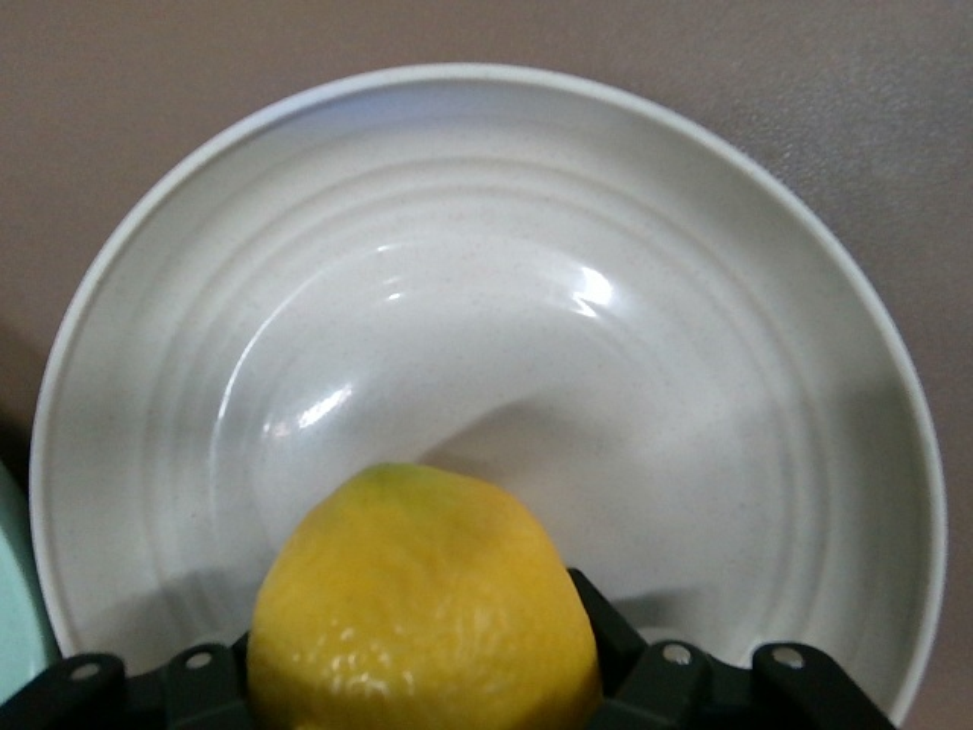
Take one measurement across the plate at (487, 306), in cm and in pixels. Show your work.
True span ~ 18.0 cm
Edge pixels: (53, 353), (927, 409)
Span in pixels = sqrt((927 - 53)**2 + (409 - 353)**2) = 876 px
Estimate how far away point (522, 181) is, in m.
0.127
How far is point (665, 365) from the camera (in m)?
0.134
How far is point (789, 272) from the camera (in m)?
0.118
